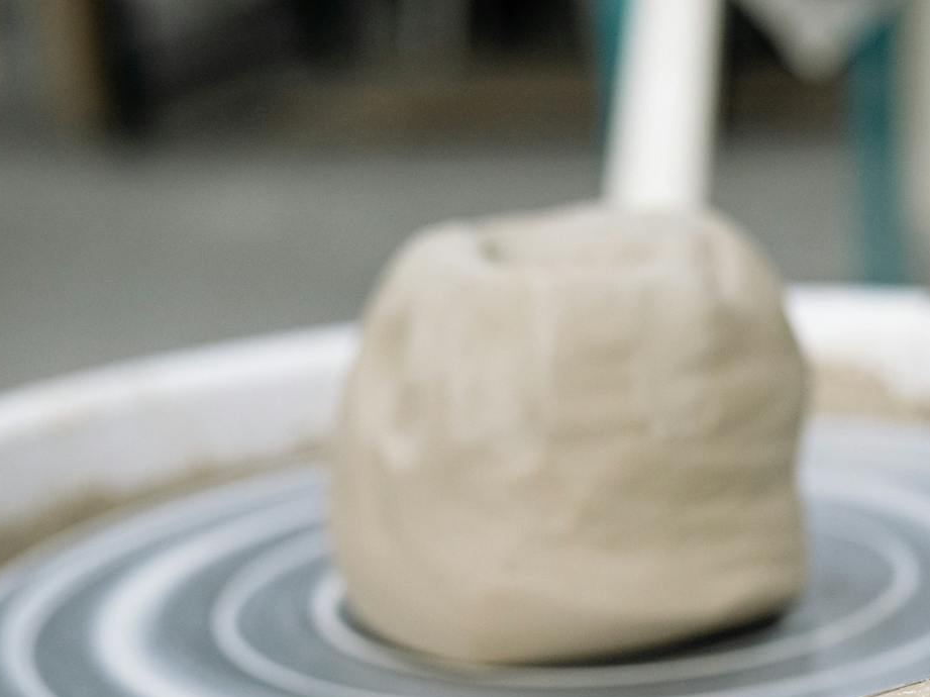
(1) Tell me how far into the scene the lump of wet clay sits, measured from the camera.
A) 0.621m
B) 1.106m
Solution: A
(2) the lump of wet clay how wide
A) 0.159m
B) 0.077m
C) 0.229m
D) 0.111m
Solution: D
